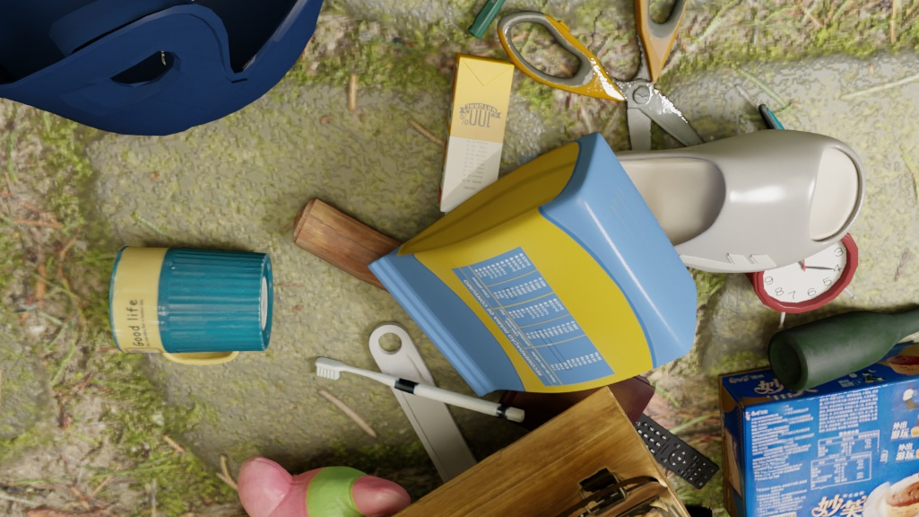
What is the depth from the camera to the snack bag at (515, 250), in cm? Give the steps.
Opposite edges: (448, 362), (658, 222)
Actual size across the view ≈ 19.0 cm
Apparent size = √((658 - 448)² + (362 - 222)²) = 252 px
Focal length ≈ 820 px
Distance = focal length × actual size / apparent size = 820 × 19.0 / 252 = 61.8 cm
